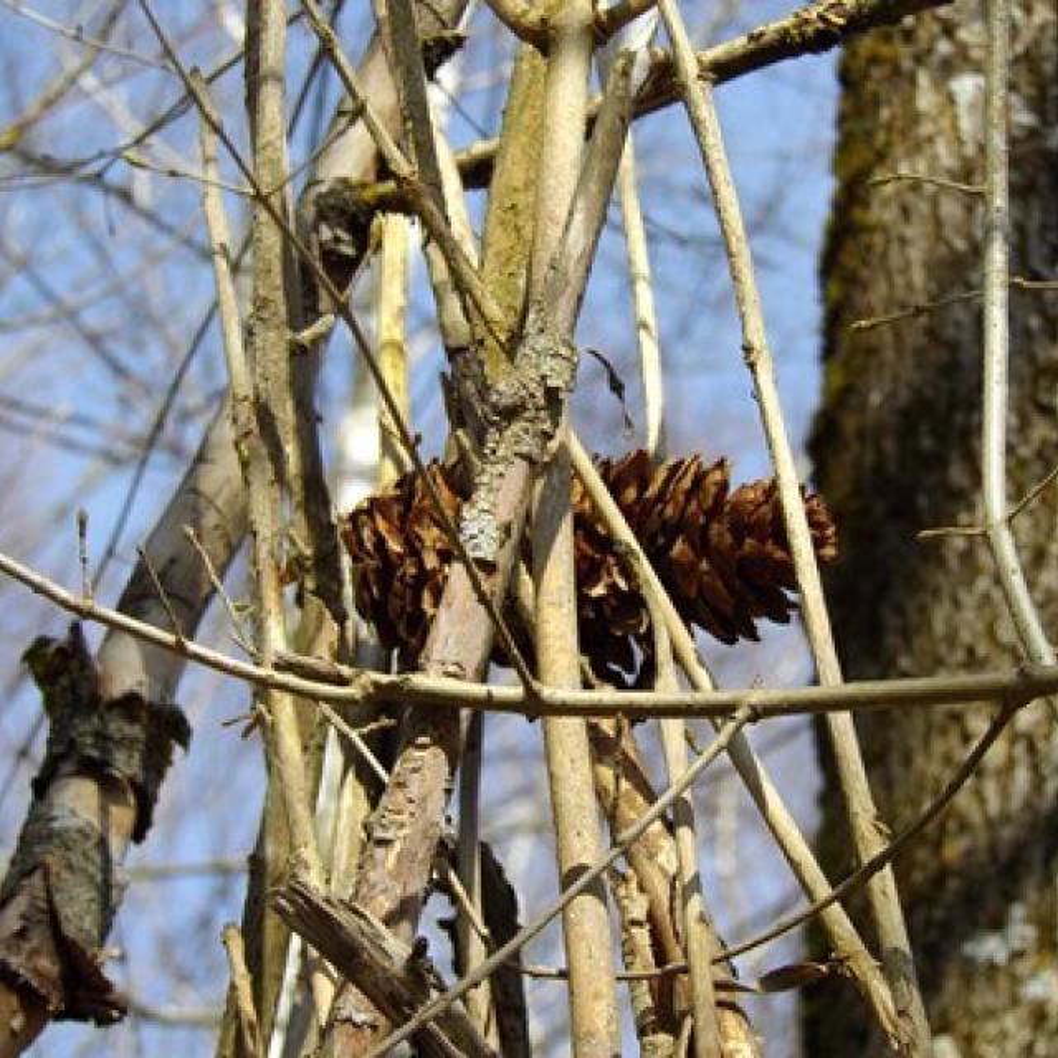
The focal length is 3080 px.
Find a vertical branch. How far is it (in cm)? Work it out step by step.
Pixel: (260, 483)
Endpoints: (268, 28), (318, 880)
Size in pixels = sqrt((318 - 268)**2 + (880 - 28)**2) = 853 px
Actual size ~ 23.2 cm
Distance from the camera = focal length * actual size / size in pixels = 3080 * 23.2 / 853 = 83.8 cm
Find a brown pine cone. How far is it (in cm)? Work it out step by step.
Pixel: (614, 612)
Endpoints: (356, 566), (835, 549)
Size in pixels = sqrt((835 - 356)**2 + (566 - 549)**2) = 479 px
Actual size ~ 12.3 cm
Distance from the camera = focal length * actual size / size in pixels = 3080 * 12.3 / 479 = 79.1 cm
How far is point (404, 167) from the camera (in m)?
0.79
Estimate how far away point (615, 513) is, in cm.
78.0
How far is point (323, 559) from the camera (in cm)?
89.4
